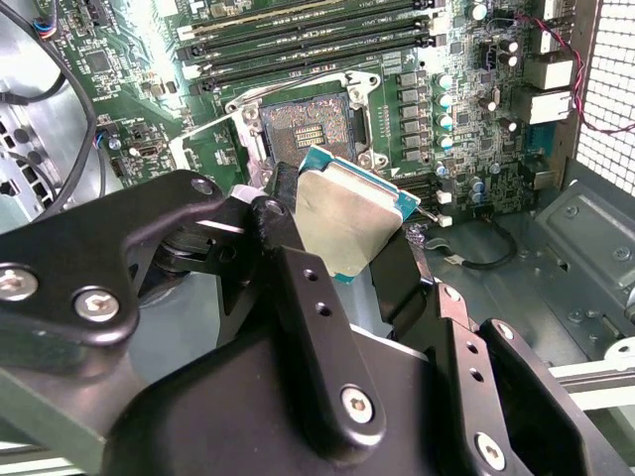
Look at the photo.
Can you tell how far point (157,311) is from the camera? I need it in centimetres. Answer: 28.8 centimeters
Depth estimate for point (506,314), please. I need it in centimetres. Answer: 22.9 centimeters
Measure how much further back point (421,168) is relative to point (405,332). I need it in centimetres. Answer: 16.8 centimeters
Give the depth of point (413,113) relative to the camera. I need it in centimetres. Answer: 26.2 centimeters
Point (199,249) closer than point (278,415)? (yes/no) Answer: no
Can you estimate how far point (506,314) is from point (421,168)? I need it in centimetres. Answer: 11.7 centimeters
